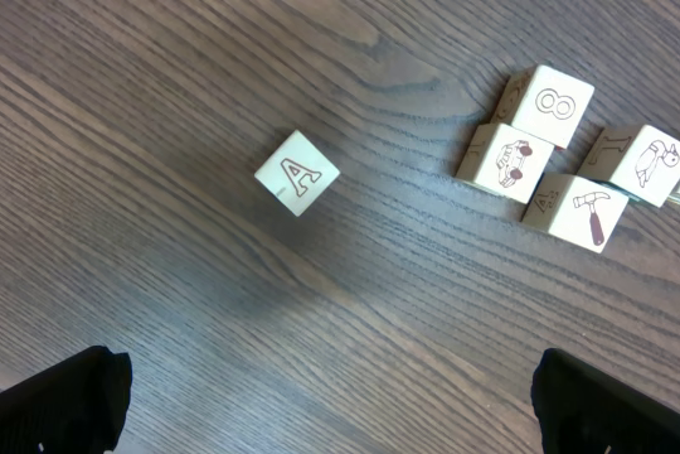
Distance from the fingertips to the X-marked cube seen at column 296, row 174: 115 millimetres.
In the end effector's own frame, reaching the lettered cube seen at column 637, row 159 takes a move of 154 millimetres to the right, 17 millimetres up and 118 millimetres forward.
